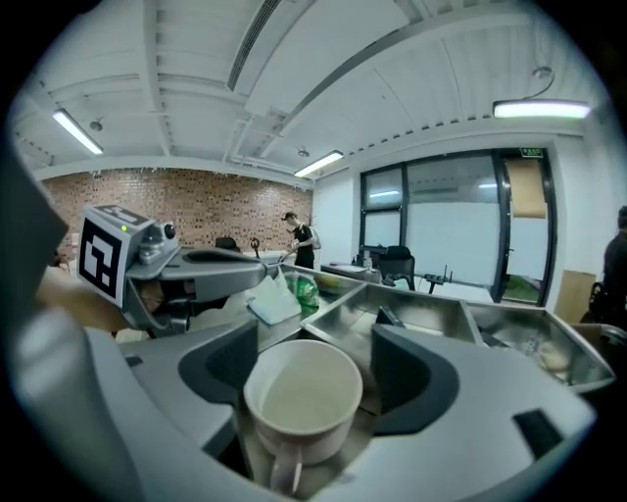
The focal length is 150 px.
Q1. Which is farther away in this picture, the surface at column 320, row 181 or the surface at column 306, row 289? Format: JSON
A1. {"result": "surface at column 320, row 181"}

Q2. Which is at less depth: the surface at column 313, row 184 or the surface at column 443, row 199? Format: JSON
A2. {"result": "surface at column 443, row 199"}

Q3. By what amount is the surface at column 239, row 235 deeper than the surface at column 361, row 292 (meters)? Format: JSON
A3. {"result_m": 2.62}

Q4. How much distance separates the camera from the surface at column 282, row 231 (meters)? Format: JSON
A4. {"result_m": 3.56}

